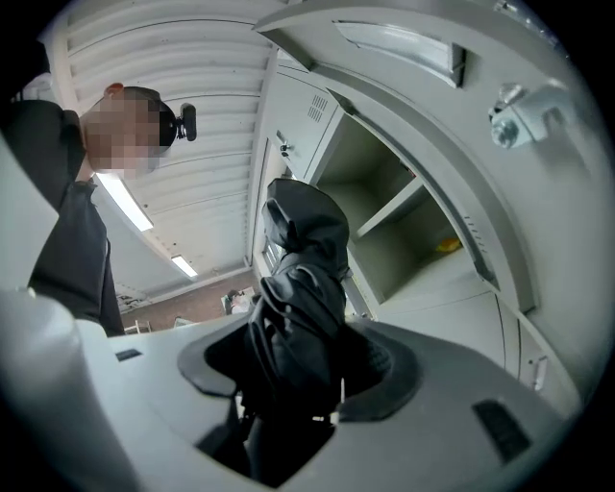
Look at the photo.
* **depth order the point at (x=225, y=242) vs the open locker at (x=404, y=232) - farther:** the point at (x=225, y=242)
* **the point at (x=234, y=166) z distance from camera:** 181.8 centimetres
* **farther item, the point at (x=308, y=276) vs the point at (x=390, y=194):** the point at (x=390, y=194)
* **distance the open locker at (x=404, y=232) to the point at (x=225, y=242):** 364.8 centimetres
